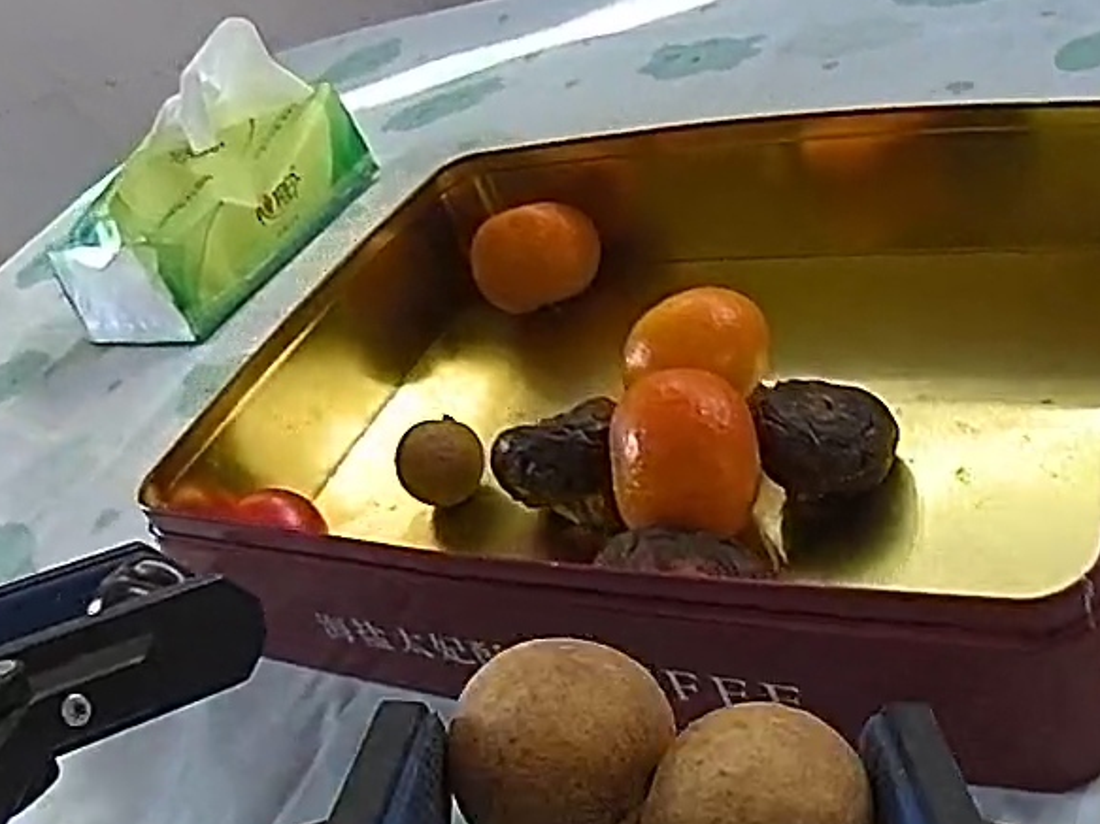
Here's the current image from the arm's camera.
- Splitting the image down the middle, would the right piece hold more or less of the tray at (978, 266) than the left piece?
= more
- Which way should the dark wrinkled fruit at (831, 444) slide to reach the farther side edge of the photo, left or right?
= left
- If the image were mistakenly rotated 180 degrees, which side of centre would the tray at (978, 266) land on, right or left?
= left
